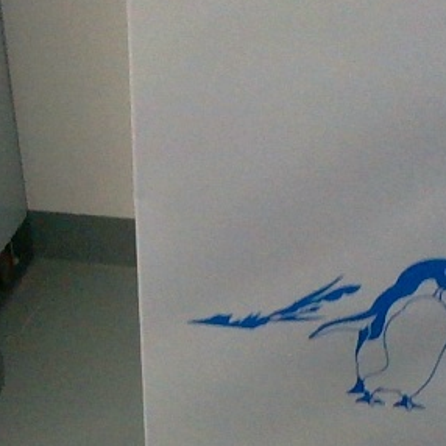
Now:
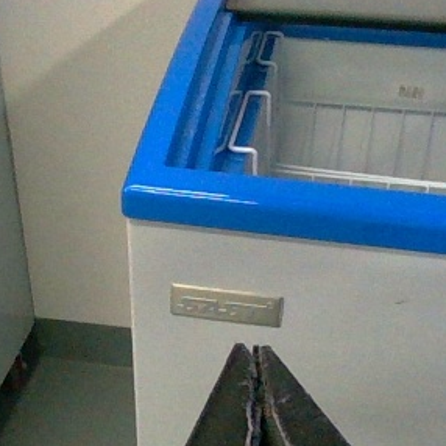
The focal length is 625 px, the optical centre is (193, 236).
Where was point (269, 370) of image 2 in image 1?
on the gripper
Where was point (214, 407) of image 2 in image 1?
on the gripper
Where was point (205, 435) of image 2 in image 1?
on the gripper
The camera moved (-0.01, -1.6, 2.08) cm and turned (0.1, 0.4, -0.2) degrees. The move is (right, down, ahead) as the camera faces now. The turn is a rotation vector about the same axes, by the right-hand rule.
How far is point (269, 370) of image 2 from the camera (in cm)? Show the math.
In image 1: it moves with the camera, so can't triangulate
Estimated depth ~ 9.0 cm
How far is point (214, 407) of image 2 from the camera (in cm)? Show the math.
In image 1: it moves with the camera, so can't triangulate
Estimated depth ~ 8.2 cm
